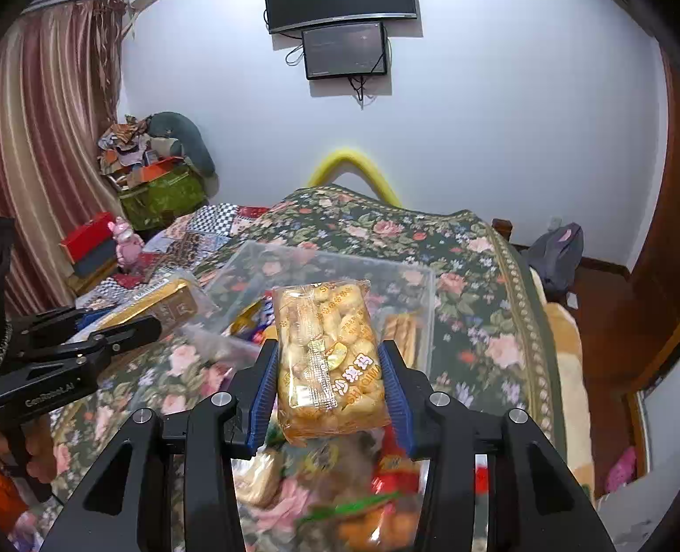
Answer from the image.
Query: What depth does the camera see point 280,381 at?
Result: 10.3cm or so.
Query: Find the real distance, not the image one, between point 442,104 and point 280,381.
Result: That's roughly 141.2cm.
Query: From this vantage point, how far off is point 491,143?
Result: Close to 111.6cm.
